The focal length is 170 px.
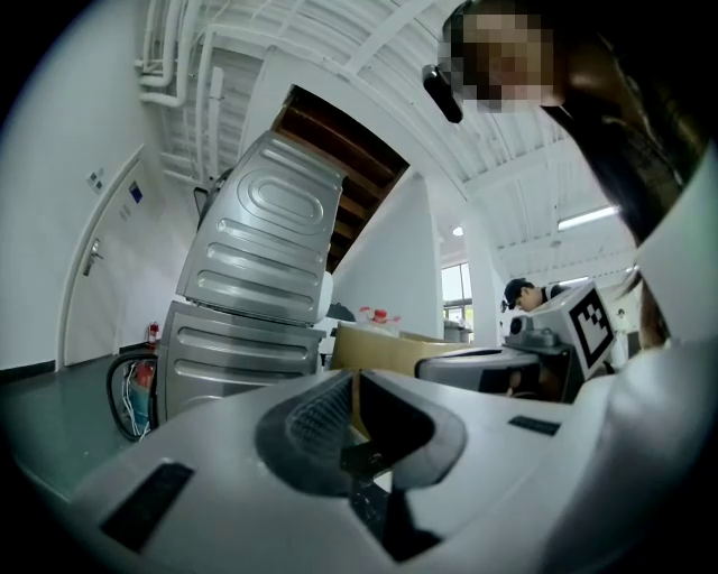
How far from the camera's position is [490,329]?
136.8cm

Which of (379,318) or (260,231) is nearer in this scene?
(260,231)

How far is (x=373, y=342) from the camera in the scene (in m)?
0.677

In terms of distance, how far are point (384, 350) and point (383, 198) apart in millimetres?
1537

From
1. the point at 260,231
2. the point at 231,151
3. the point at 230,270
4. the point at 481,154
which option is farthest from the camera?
the point at 231,151

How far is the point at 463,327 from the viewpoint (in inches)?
57.55

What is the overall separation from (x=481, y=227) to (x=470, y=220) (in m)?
0.158

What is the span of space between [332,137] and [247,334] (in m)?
1.577

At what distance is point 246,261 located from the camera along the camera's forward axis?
0.476 meters

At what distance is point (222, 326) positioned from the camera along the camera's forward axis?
0.404 metres

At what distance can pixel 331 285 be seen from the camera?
70.9cm

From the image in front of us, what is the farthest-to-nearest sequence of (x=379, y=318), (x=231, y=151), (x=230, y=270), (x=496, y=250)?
(x=496, y=250)
(x=231, y=151)
(x=379, y=318)
(x=230, y=270)

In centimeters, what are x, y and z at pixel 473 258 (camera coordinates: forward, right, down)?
(167.6, 129.1, -32.3)

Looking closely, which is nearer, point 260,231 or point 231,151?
point 260,231

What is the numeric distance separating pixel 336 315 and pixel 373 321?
1.933ft

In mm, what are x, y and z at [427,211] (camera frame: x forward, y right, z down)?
(1307, 584, -645)

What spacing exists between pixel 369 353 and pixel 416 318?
613 millimetres

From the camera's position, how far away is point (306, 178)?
0.661 meters

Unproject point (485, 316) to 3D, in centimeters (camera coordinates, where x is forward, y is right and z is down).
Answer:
(144.3, 125.3, 29.6)

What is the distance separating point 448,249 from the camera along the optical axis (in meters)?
4.036

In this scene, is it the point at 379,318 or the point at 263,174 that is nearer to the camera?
the point at 263,174

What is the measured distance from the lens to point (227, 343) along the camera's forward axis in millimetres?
404

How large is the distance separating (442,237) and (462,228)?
180.5 cm
